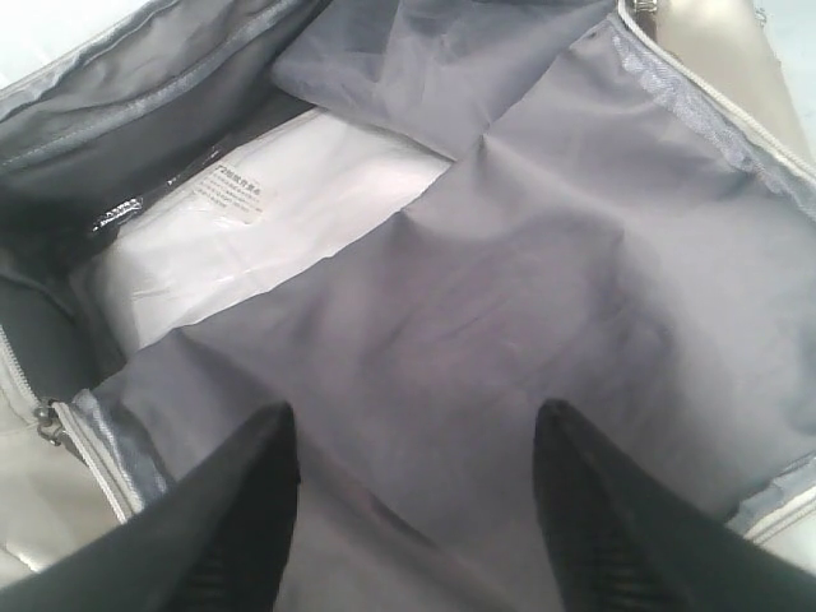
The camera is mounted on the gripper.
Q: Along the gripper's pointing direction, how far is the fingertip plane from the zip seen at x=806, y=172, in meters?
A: 0.128 meters
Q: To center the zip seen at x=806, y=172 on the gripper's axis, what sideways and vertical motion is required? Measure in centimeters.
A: 14.3 centimeters to the right, 2.7 centimeters up
